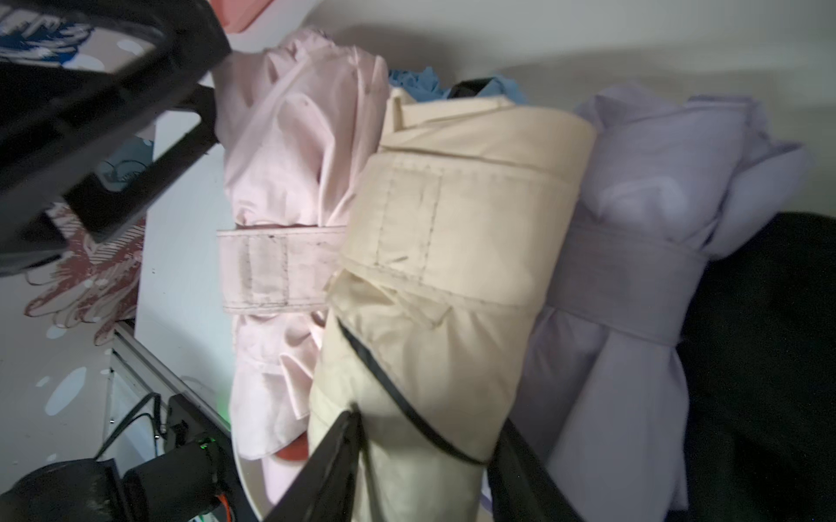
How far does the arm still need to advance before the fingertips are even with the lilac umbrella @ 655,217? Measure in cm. about 2 cm
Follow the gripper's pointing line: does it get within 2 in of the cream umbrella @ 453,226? no
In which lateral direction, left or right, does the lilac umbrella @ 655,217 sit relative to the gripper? right
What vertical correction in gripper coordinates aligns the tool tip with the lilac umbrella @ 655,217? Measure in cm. 6 cm up
